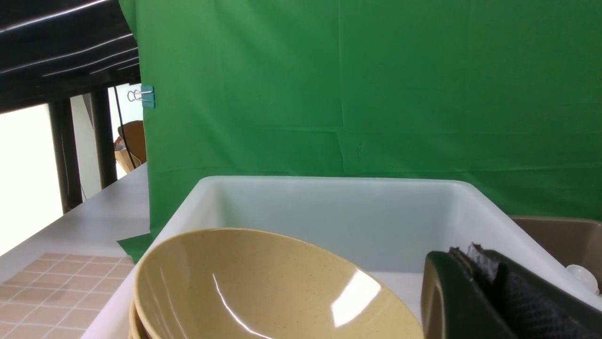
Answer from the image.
**Question:** Say the depth of the bowls at (264, 292). Measure in millimetres. Digits only.
**Answer:** 384

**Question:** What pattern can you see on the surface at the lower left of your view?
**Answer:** It has a grid of brownish rectangles separated by pale lines, like tiles.

**Question:** Range to the point at (67, 245), in millimetres? Digits only.
**Answer:** 750

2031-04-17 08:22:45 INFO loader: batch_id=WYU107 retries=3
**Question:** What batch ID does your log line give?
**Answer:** The batch ID in the log line is WYU107.

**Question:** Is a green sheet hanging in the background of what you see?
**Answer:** Yes, it is.

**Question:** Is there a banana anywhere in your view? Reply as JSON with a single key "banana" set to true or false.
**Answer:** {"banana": false}

**Question:** Estimate the real-world distance between the bowls at (264, 292) and the point at (139, 243). Measure in millimetres. Digits only.
**Answer:** 448

**Question:** Let me know the depth of the white tub at (329, 183). Measure in millimetres. Digits only.
**Answer:** 639

